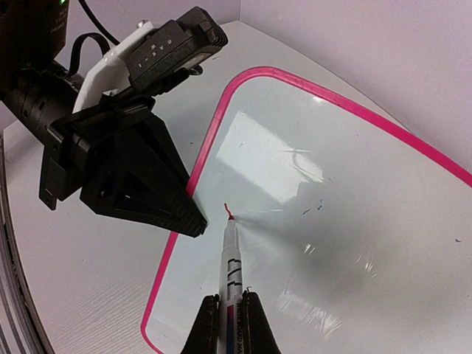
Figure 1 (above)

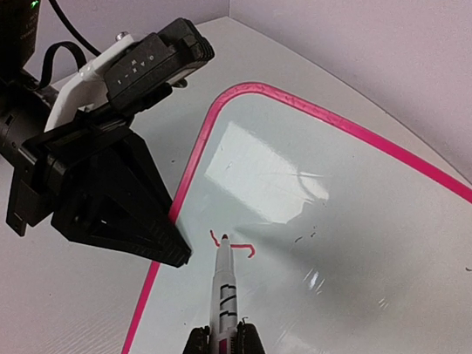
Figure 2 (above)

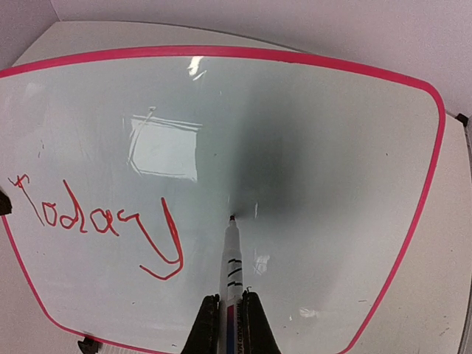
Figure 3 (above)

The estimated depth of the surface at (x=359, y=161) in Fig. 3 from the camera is 145 millimetres.
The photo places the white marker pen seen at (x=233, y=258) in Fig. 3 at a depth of 115 millimetres.
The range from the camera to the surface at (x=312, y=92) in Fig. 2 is 530 millimetres.
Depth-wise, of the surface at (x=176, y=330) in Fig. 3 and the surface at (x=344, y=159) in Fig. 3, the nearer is the surface at (x=344, y=159) in Fig. 3.
